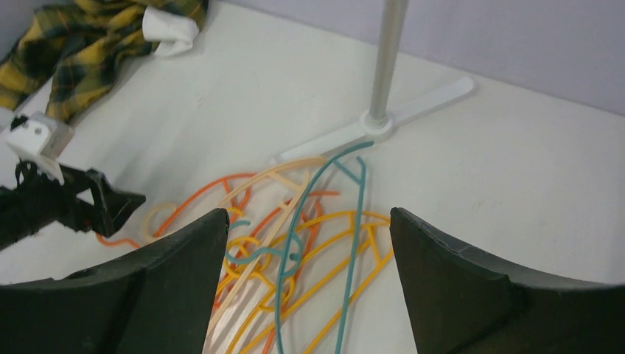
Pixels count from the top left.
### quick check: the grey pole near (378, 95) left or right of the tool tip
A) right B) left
A) right

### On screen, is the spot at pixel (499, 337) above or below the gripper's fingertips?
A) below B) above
A) below

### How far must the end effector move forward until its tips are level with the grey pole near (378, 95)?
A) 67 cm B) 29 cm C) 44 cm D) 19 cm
B) 29 cm

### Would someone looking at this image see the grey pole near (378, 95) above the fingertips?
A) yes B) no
A) yes

